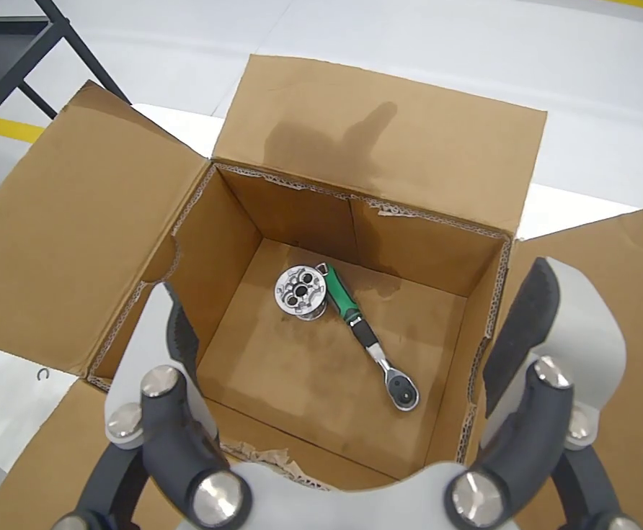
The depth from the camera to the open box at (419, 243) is 0.339 m.
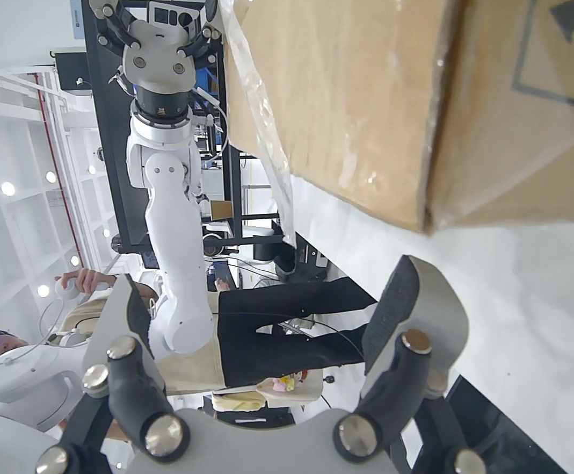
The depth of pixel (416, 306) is 0.080 m.
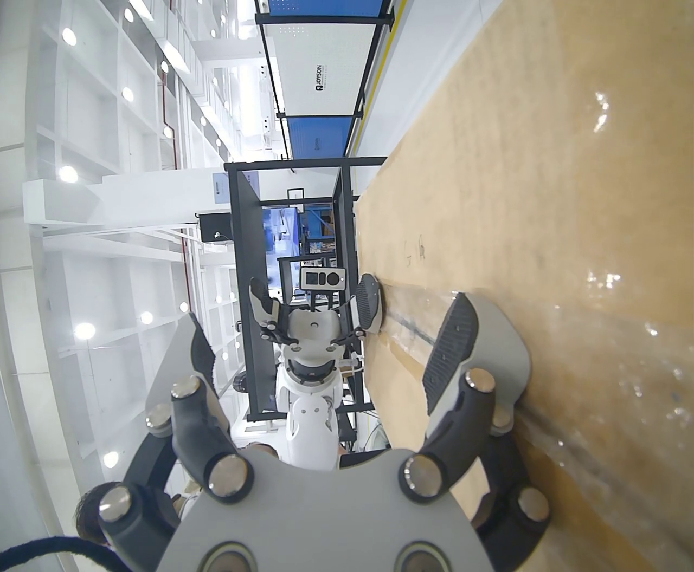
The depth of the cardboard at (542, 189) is 0.067 m.
